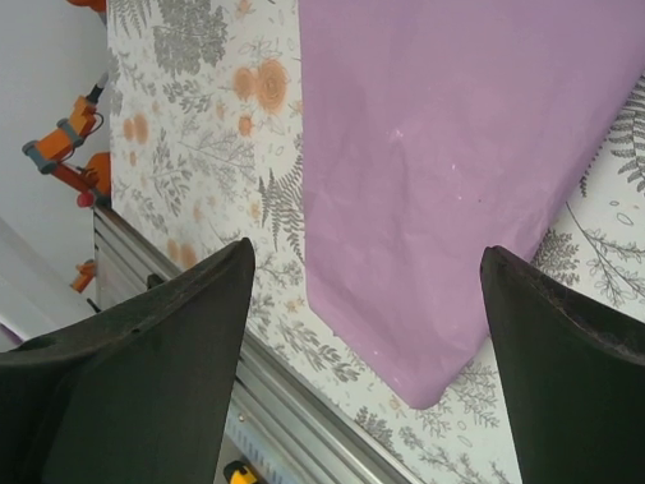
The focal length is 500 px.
(1) how far is the purple paper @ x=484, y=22 in front of gripper along the direction its pointing
(Unit: metres)
Solution: Roughly 0.160 metres ahead of the tips.
(2) Lateral offset, tool tip to the purple paper? (Unit: metres)
Solution: My estimate is 0.061 metres to the right.
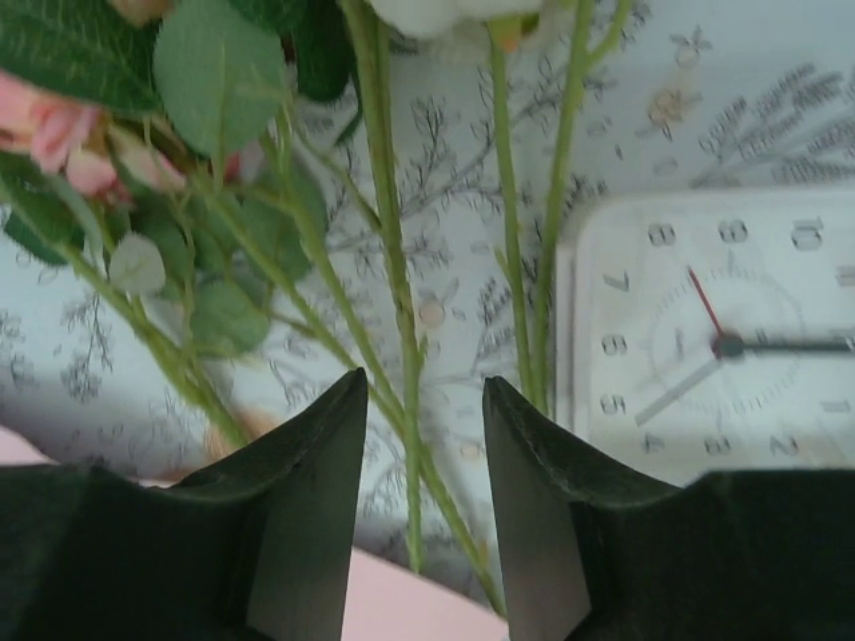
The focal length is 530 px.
(3) how far is the clock in front of gripper along the direction its pointing
(Unit: metres)
Solution: Roughly 0.014 metres ahead of the tips.
(4) Lateral offset, tool tip to the clock? (Unit: metres)
Solution: My estimate is 0.077 metres to the right.
